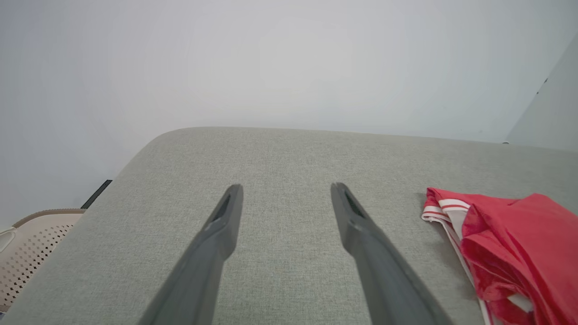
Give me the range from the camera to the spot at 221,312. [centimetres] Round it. 20
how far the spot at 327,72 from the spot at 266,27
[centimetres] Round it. 19
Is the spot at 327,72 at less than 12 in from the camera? no
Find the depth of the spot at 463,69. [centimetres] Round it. 58
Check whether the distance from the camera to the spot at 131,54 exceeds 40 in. no
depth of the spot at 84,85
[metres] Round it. 0.59
